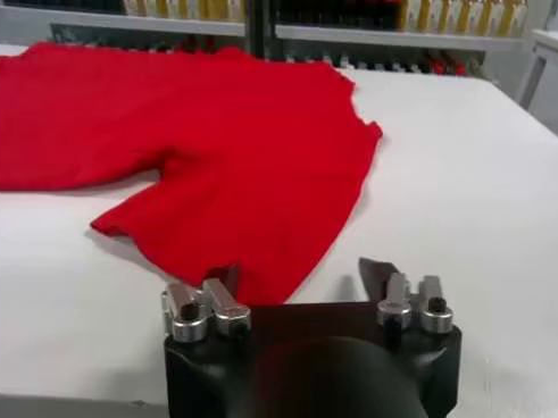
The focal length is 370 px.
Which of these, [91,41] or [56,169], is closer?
[56,169]

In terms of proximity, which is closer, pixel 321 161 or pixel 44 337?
pixel 44 337

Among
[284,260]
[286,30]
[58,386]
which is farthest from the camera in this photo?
[286,30]

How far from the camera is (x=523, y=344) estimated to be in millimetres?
189

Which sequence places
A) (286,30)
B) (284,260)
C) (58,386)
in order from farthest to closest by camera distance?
1. (286,30)
2. (284,260)
3. (58,386)

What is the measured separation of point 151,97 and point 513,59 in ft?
4.614

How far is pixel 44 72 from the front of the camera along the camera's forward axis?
1.736 feet

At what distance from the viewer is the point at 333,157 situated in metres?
0.349

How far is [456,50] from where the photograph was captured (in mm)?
1367

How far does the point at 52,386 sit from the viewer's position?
0.182 metres

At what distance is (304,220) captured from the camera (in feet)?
0.896

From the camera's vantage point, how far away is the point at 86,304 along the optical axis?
8.73 inches

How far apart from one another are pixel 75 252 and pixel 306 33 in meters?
1.214

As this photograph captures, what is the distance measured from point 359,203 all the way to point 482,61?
1.388 m

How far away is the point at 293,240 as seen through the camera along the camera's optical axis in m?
0.257

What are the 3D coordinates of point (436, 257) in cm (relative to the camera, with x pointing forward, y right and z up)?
(24.3, 10.7, -3.3)

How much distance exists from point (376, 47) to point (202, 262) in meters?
1.425

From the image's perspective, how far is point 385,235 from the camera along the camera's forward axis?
10.38 inches

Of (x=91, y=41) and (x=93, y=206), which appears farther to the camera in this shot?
(x=91, y=41)

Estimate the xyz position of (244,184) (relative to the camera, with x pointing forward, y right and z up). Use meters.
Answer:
(0.307, -0.027, 0.020)

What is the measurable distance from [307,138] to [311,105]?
0.091 metres

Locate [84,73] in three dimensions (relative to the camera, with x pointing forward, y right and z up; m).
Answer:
(0.528, -0.261, 0.184)

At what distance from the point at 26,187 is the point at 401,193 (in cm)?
30.3
